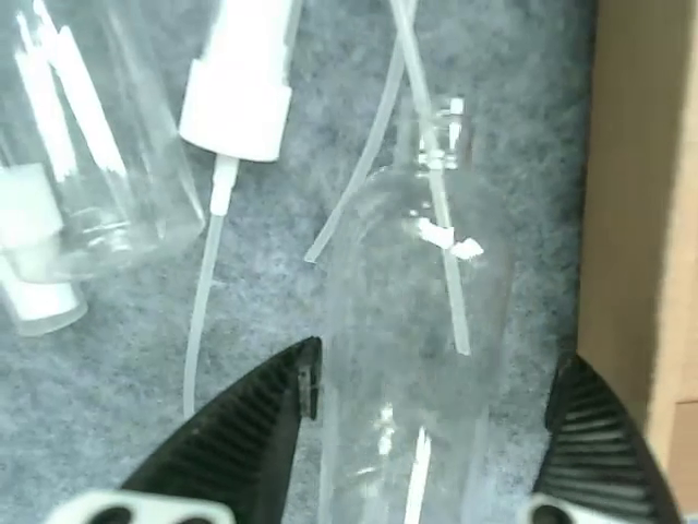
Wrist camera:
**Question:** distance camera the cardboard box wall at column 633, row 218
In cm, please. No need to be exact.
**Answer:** 11 cm

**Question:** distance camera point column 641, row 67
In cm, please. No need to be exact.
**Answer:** 10 cm

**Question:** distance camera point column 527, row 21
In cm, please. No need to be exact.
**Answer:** 12 cm

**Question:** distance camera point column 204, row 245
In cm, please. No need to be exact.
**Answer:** 14 cm

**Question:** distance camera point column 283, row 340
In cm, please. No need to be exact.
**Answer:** 15 cm

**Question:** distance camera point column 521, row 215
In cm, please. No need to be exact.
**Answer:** 14 cm

